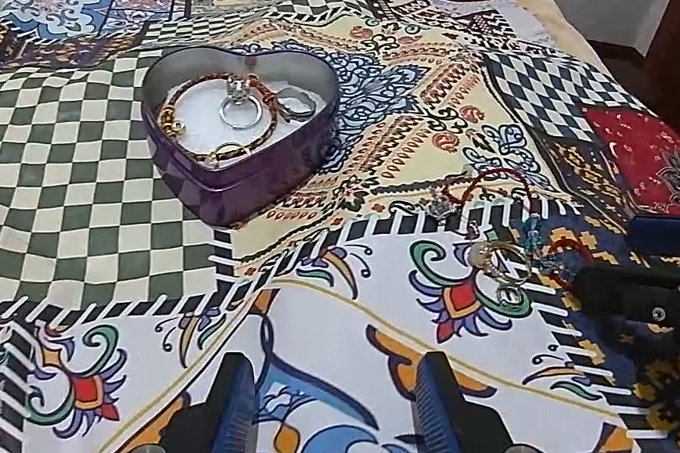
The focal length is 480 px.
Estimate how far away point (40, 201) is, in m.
0.20
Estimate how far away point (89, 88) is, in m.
0.24
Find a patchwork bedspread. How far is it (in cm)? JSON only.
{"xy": [24, 303], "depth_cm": 16.0}
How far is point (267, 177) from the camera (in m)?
0.21
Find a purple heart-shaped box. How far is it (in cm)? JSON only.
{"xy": [224, 195], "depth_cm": 19.9}
